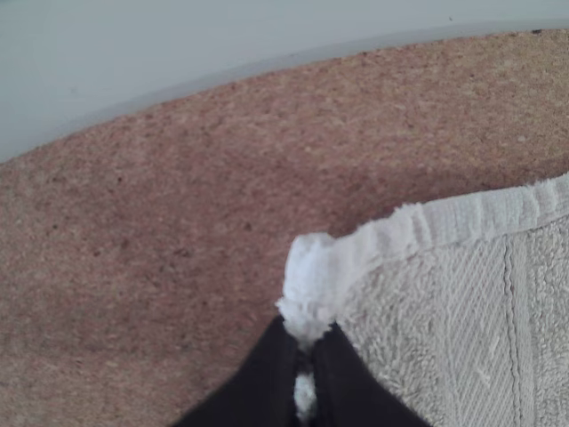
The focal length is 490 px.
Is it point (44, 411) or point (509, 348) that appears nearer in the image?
point (44, 411)

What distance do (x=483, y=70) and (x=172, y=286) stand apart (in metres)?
0.088

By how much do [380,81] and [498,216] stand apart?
1.93 inches

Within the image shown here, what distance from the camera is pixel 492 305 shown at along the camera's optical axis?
12.7 cm

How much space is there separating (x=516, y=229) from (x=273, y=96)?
7.5cm

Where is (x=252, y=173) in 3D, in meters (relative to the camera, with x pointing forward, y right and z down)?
(0.103, -0.011, -0.010)

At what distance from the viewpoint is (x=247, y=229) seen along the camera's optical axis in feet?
0.339

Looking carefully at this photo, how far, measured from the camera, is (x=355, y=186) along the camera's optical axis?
10.6 centimetres

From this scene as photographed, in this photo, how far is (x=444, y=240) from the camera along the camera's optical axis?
0.122m

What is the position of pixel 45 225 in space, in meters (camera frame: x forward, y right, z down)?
(0.098, -0.060, 0.001)

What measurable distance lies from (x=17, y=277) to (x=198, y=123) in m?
0.058

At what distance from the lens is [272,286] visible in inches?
4.14

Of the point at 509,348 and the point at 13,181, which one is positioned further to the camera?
the point at 509,348

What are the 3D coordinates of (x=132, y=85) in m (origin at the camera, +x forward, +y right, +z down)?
(0.100, -0.039, -0.030)

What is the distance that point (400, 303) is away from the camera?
0.407ft

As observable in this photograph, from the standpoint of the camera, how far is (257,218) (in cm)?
10.4

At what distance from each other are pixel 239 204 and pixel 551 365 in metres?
0.107

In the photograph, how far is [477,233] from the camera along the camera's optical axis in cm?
12.4

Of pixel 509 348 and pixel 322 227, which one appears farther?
pixel 509 348

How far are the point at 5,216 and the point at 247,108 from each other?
2.52 inches

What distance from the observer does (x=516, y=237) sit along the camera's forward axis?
0.413 ft
